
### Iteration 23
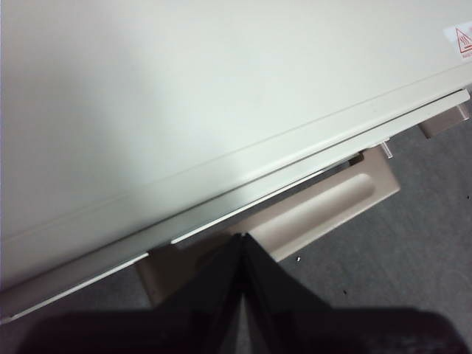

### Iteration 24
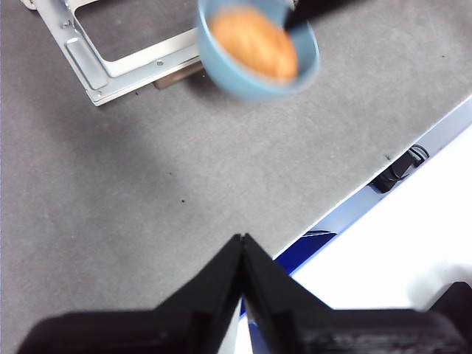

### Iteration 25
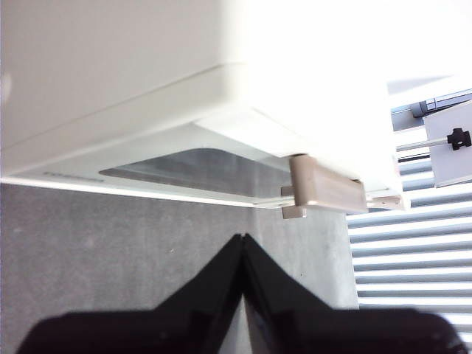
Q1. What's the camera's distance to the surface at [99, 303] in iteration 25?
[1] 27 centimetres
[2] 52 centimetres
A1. 1

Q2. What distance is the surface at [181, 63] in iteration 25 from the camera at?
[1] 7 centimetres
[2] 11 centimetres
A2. 2

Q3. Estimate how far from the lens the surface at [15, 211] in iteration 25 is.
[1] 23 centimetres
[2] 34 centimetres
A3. 1

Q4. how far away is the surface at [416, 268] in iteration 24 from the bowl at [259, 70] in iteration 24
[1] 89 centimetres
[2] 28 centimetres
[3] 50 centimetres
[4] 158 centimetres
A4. 2

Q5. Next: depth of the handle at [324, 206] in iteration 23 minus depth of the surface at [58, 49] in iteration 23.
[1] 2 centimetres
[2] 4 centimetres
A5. 2

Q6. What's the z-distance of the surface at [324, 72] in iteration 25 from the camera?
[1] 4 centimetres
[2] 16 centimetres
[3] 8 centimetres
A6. 2

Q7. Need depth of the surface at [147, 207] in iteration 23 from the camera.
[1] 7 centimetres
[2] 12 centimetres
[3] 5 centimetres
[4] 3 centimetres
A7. 2

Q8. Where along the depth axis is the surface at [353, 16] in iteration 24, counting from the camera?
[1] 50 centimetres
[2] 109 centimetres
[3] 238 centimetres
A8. 1

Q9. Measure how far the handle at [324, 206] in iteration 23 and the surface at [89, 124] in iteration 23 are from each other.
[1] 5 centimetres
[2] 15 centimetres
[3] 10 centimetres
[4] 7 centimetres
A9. 3

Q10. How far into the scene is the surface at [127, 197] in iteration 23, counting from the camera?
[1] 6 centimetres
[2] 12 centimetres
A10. 2

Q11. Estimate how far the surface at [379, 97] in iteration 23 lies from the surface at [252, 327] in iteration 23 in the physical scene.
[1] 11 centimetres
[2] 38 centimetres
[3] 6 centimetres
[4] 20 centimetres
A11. 1

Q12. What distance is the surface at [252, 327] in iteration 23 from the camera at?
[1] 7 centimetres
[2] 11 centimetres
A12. 2

